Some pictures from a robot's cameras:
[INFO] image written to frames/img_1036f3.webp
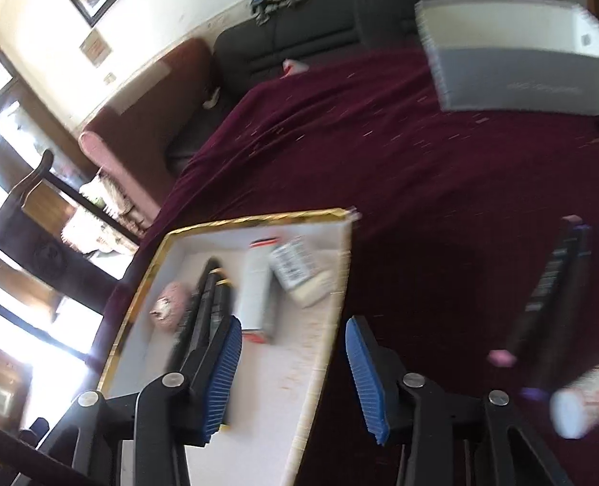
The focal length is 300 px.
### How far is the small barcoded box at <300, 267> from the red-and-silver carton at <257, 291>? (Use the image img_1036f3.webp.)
4.3 centimetres

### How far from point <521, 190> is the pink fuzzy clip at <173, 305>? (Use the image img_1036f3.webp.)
35.5 centimetres

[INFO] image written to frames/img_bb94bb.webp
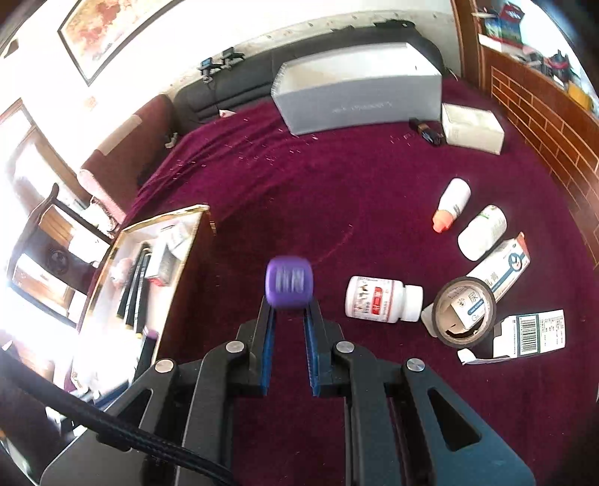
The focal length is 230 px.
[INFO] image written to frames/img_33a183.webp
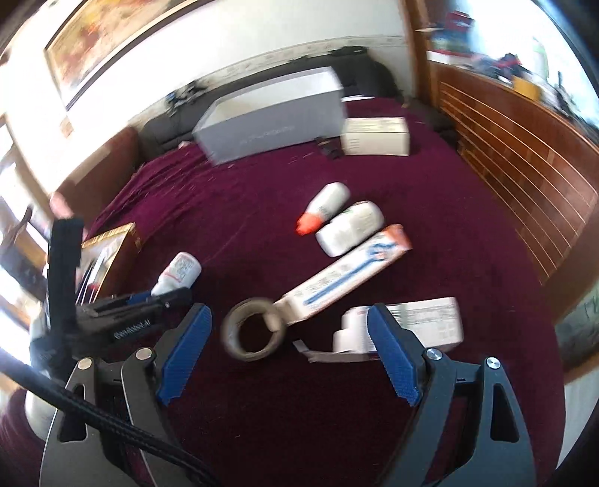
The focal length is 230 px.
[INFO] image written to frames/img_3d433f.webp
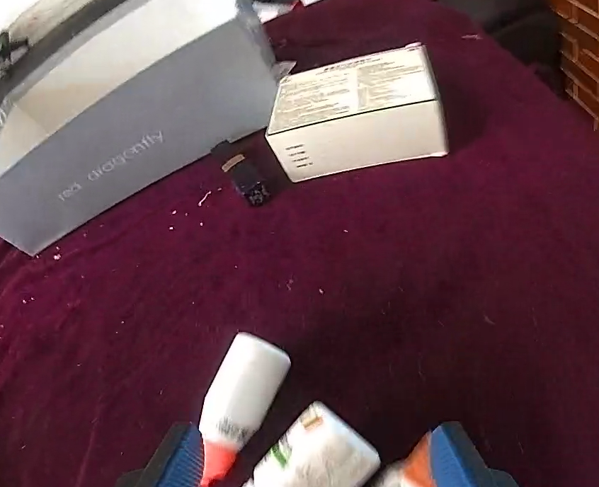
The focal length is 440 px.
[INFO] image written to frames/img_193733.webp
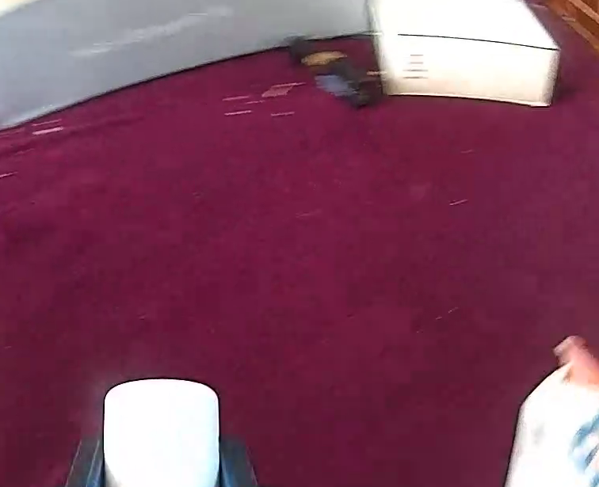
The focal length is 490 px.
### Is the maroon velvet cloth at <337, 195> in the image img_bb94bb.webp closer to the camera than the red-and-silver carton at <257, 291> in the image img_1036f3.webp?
no

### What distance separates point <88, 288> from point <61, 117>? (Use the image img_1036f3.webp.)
292.3 centimetres

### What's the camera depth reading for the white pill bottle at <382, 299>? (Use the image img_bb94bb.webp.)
16.2 centimetres

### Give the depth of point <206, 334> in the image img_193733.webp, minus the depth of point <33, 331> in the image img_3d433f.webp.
-10.7 centimetres

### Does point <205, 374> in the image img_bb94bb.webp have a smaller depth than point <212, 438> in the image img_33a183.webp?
yes

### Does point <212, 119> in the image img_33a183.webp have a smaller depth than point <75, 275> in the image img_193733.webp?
no

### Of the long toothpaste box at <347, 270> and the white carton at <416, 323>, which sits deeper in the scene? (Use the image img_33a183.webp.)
the long toothpaste box

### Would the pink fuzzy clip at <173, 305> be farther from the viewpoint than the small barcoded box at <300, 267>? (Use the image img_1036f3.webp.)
yes

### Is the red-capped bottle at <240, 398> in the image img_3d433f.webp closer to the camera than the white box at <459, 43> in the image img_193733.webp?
yes

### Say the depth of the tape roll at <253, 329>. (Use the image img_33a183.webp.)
19.8 centimetres

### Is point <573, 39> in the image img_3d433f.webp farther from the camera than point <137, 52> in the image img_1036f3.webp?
no

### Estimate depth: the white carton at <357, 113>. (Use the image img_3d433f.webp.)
23.8 centimetres

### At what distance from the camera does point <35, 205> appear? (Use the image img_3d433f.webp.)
32.6 centimetres

